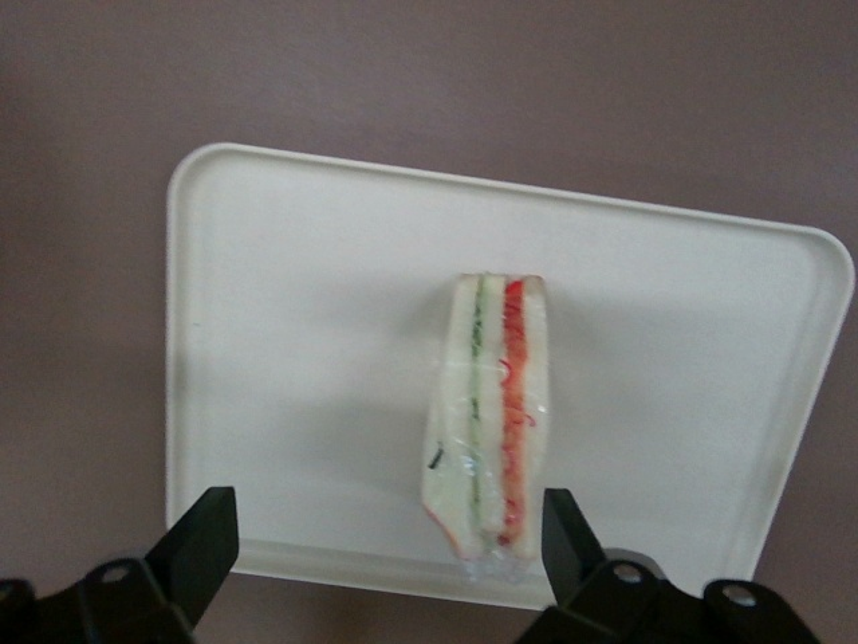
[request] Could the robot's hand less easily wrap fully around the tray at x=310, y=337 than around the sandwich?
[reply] Yes.
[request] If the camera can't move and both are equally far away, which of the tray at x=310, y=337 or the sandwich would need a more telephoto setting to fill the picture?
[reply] The sandwich.
